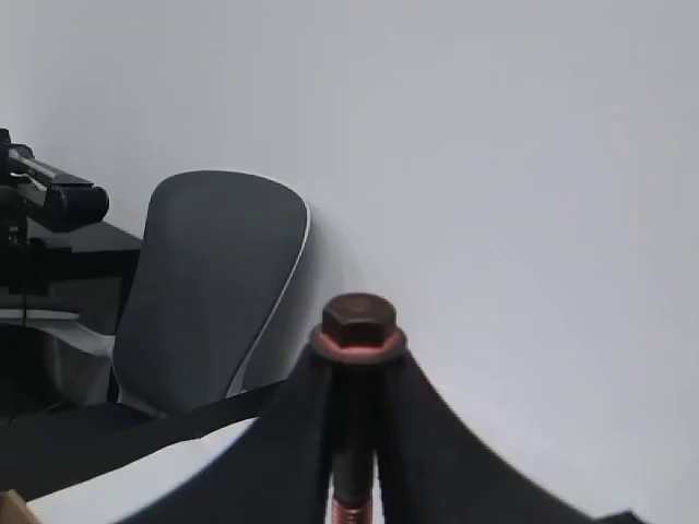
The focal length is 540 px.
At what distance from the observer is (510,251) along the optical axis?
79.0 cm

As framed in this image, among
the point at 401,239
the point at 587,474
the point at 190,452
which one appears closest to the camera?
the point at 190,452

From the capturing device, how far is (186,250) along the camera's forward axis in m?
1.134

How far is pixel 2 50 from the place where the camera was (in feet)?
6.432

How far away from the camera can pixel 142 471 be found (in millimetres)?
559

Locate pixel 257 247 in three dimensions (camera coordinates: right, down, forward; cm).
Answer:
(-17.6, 1.7, 101.5)

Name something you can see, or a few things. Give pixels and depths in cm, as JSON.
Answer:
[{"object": "copper-coloured bolt", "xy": [358, 324], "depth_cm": 10.0}]

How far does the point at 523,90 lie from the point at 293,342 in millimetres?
642

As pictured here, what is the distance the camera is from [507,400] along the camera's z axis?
0.804m

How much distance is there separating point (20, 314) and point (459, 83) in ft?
3.182

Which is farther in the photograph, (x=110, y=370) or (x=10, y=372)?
(x=10, y=372)

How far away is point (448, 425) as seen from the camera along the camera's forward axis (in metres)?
0.084

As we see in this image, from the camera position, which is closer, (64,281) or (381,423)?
(381,423)

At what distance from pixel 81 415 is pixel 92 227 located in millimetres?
543

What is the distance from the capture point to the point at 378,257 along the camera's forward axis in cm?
94.1

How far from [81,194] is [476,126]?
28.86 inches

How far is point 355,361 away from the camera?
100mm

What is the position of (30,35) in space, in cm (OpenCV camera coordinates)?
(-106.2, -67.3, 180.2)
